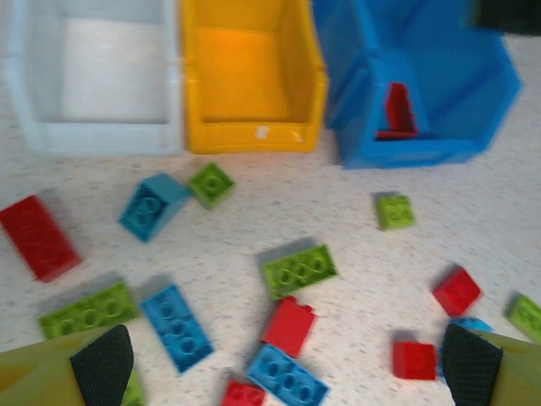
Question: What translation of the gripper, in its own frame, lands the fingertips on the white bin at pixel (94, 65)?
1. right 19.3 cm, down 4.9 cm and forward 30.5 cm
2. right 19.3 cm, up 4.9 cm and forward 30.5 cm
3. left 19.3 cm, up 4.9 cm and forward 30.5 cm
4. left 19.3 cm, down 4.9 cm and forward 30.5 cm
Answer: 3.

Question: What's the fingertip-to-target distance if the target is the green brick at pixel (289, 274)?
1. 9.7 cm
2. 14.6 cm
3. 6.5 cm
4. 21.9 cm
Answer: 4.

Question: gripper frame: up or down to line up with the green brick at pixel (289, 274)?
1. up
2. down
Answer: 2.

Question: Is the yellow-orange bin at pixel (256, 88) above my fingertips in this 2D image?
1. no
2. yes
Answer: 2.

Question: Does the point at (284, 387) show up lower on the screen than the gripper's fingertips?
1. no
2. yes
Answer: 2.

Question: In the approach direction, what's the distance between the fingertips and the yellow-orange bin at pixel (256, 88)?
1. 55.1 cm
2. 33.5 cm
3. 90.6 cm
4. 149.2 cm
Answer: 2.

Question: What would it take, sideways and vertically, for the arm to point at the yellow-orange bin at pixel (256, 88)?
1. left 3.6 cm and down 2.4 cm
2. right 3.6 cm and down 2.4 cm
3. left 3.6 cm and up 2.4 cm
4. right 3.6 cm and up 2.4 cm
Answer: 3.

